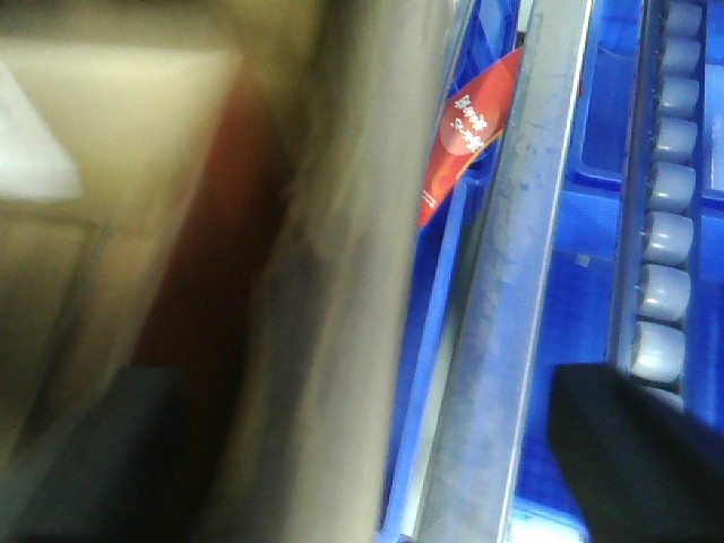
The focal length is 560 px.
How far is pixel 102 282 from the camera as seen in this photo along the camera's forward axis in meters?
0.315

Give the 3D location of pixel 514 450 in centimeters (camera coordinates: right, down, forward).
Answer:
(6.5, 8.4, 23.8)

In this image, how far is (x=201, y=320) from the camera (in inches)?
8.70

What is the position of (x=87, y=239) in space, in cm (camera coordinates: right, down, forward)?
(-15.8, -0.9, 32.3)

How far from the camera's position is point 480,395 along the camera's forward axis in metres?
0.249

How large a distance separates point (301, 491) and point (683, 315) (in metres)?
0.258

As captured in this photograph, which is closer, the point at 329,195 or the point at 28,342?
the point at 329,195

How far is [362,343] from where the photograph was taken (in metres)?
0.108

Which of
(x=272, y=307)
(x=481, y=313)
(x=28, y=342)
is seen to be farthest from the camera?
(x=28, y=342)

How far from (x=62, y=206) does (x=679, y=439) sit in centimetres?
33.2

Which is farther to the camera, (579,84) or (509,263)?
(579,84)

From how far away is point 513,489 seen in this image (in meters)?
0.231

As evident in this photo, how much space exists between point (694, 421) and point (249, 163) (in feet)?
0.671

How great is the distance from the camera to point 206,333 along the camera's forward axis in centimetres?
22.5

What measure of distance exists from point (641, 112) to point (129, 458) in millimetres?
377

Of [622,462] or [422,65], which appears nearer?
[622,462]

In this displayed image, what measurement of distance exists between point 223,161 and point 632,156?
0.257m

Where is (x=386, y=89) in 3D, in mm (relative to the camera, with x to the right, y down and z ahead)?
(6, -39, 131)

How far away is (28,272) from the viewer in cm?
32.1

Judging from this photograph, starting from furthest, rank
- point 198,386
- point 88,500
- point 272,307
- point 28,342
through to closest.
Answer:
point 28,342, point 198,386, point 272,307, point 88,500

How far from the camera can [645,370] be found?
0.281 m

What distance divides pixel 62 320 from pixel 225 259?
0.137 meters

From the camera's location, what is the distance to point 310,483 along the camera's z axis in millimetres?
100
